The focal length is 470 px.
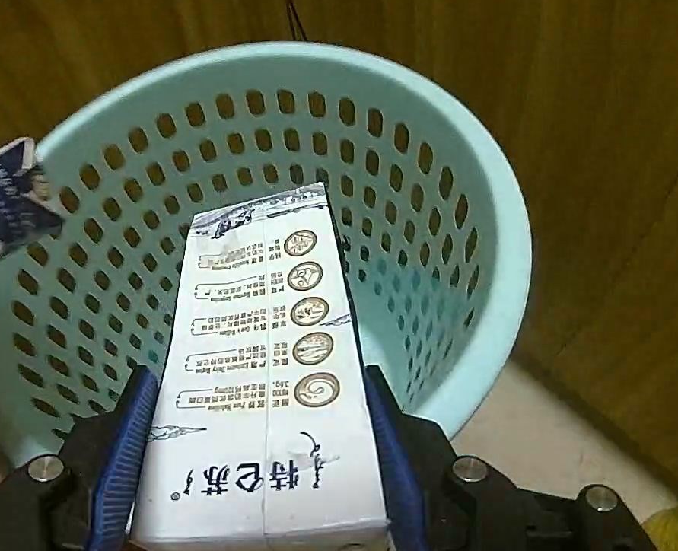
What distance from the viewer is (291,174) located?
1.079ft

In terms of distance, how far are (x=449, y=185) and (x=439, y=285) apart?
6.1 centimetres

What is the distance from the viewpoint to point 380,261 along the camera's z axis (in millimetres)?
347

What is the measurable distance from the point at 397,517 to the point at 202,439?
48 millimetres

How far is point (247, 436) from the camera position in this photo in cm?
10.0

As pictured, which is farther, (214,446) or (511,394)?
(511,394)

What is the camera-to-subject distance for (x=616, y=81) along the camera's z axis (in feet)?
1.091

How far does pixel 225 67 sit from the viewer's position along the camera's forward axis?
0.862 ft

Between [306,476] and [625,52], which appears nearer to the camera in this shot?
[306,476]

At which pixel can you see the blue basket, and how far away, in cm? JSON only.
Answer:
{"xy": [483, 199], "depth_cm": 19.5}

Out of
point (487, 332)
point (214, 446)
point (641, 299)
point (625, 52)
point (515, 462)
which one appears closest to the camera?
point (214, 446)

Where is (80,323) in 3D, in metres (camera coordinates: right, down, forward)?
(-0.162, 0.032, 0.264)

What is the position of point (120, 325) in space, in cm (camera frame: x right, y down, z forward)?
(-15.3, 3.6, 30.5)

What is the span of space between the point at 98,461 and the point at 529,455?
30.11 inches

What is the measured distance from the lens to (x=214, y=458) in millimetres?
96

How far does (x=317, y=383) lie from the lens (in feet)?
0.363

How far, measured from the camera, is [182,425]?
0.338 feet

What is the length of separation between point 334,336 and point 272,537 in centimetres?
5.4
